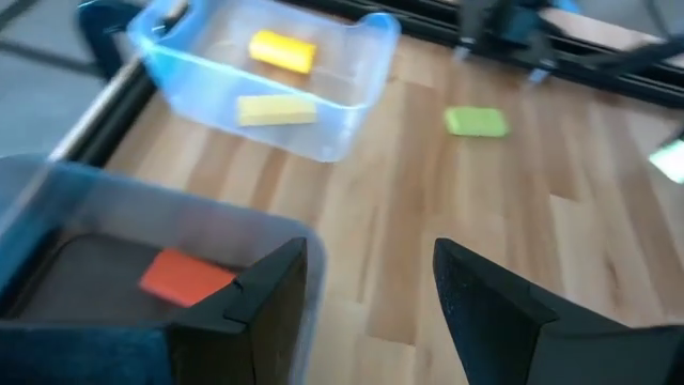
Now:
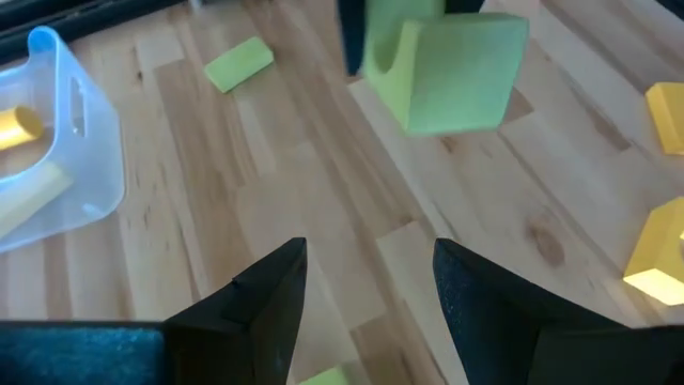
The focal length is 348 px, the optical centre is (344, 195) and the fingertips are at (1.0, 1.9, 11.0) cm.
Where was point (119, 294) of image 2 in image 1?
[310, 216]
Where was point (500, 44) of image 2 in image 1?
out of view
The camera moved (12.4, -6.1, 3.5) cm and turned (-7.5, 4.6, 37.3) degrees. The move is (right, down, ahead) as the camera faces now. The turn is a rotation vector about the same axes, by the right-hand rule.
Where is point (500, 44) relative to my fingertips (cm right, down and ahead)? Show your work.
In image 1: out of view, so can't triangulate
Depth ≈ 9.0 cm
Right of the camera = (x - centre x) · depth / focal length = (500 - 344) · 9.0 / 348 = 4.0 cm
Down from the camera = (y - centre y) · depth / focal length = (44 - 195) · 9.0 / 348 = -3.9 cm
From the fingertips = (right, down, depth) - fingertips = (4.0, -3.9, 9.0) - (1.0, 1.9, 11.0) = (3.0, -5.8, -2.0) cm
Between the fingers? no
